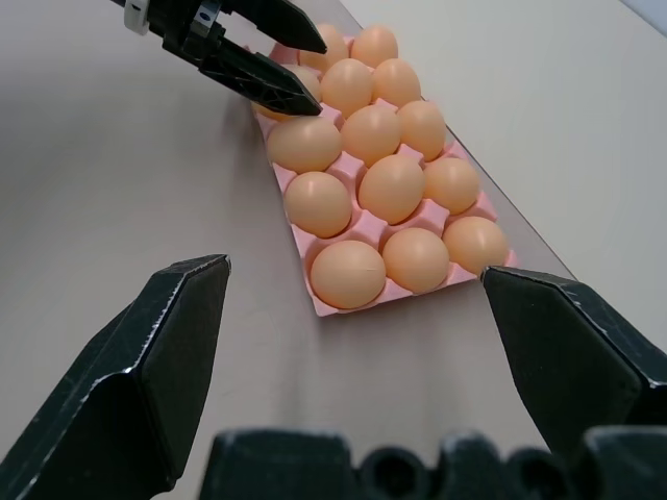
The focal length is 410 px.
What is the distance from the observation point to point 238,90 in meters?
0.249

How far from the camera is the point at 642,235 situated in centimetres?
32.6

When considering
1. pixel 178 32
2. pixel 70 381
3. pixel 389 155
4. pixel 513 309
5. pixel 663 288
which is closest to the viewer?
pixel 70 381

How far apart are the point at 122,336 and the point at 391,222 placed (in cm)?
21.1

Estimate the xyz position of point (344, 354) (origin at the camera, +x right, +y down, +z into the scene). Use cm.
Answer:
(1.0, 6.1, 23.7)

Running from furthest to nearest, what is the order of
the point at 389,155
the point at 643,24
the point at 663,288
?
1. the point at 643,24
2. the point at 663,288
3. the point at 389,155

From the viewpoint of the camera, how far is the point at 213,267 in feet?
0.297

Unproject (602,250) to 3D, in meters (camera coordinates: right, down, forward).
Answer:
(0.210, 0.002, 0.311)

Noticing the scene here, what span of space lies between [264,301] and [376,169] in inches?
4.19

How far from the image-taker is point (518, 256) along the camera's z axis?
29.4cm

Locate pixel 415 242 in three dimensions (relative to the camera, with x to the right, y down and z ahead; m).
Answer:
(0.050, -0.004, 0.234)

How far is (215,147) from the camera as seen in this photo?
0.301 m

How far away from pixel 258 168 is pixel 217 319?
0.219 metres

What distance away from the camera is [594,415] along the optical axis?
6.5 centimetres

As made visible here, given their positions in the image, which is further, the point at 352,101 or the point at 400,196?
the point at 352,101

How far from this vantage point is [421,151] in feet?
0.930

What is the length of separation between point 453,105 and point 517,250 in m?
0.152

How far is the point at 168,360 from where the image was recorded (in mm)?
65

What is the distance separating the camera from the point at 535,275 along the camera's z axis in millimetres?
85

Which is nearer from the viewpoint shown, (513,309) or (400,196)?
(513,309)

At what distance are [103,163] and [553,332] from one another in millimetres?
289

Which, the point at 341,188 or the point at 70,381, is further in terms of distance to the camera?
the point at 341,188

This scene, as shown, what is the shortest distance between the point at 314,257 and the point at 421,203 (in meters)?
0.079
